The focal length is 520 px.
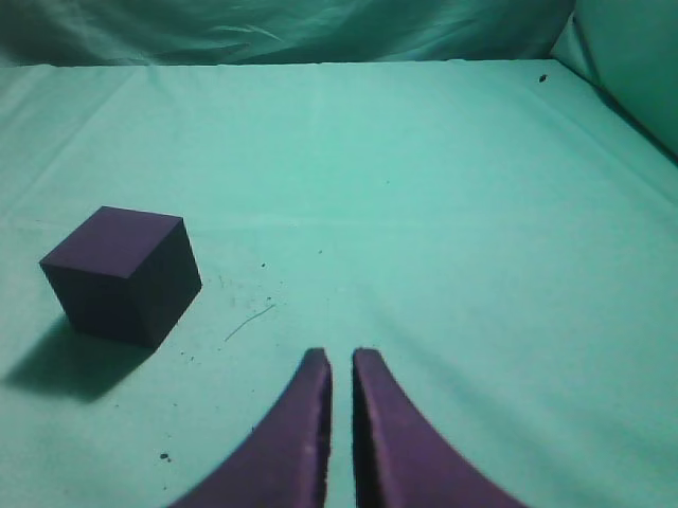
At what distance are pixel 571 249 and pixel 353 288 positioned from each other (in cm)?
15.2

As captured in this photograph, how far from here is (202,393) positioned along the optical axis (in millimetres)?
271

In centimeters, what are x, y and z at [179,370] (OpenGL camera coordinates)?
(-8.8, -7.4, -28.3)

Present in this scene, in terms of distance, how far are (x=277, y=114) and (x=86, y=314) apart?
31.3 cm

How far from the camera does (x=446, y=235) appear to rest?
0.37 meters

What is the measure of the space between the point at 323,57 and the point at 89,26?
30.8 centimetres

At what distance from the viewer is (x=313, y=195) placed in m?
0.42

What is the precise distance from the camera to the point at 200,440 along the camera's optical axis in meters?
0.25

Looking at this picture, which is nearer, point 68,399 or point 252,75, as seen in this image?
point 68,399

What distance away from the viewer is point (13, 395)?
274 millimetres

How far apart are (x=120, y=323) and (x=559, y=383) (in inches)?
9.28

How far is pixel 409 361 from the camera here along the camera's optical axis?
28.2 centimetres

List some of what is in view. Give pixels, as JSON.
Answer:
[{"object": "thread", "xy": [248, 321]}]

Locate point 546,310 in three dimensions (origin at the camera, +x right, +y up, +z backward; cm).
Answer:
(12.1, -4.5, -30.9)

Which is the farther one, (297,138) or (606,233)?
(297,138)

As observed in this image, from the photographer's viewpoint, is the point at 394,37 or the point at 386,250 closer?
the point at 386,250

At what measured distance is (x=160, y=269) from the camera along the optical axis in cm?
28.7

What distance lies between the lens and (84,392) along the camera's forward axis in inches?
10.79
